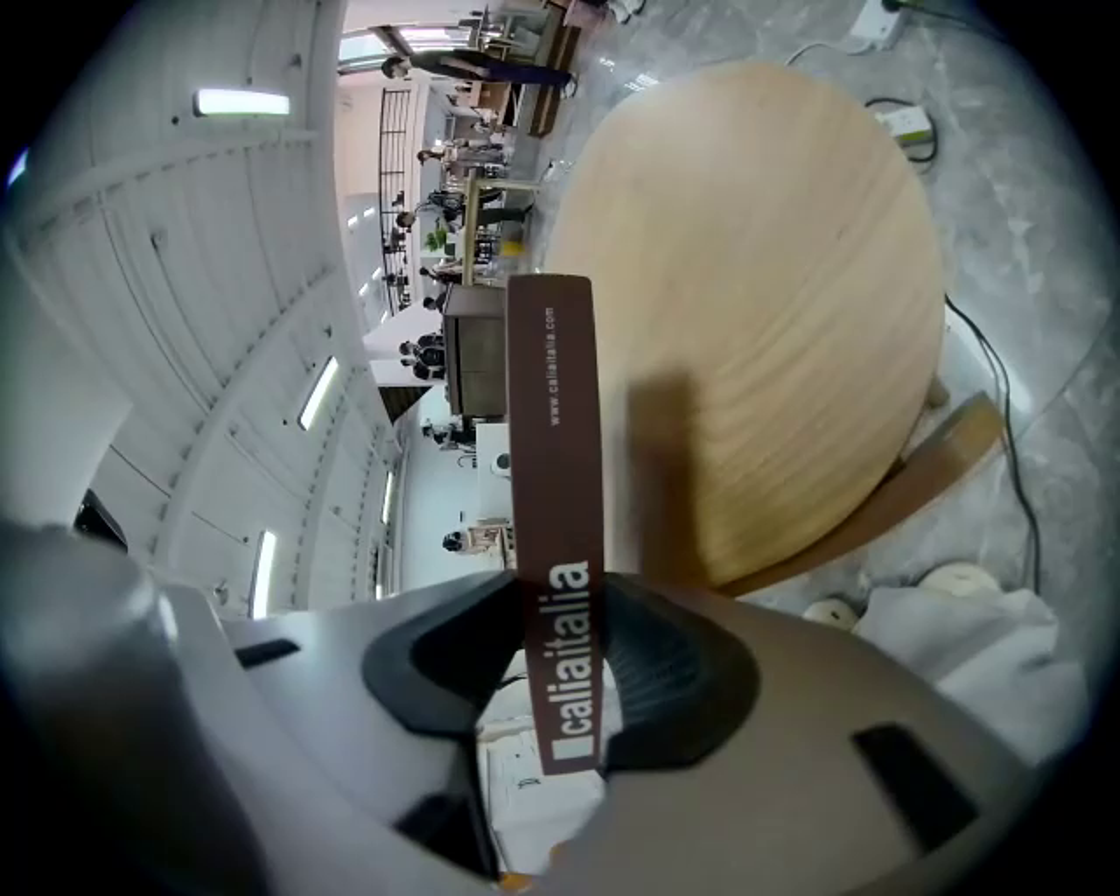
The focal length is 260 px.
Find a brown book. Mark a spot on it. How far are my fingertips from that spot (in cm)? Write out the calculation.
Where the fingertips would meet: pixel (549, 559), depth ≈ 10.7 cm
Brown book: pixel (553, 385), depth ≈ 9.2 cm
Ahead = object depth - fingertip depth = 9.2 - 10.7 = -1.5 cm
Right of the fingertips ≈ 0.3 cm
Down from the fingertips ≈ -7.1 cm
Total distance = sqrt(ahead^2 + right^2 + down^2) = sqrt((-1.5)^2 + 0.3^2 + (-7.1)^2) = 7.3 cm
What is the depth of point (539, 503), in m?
0.09
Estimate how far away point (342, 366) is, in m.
2.85
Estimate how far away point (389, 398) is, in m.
4.14
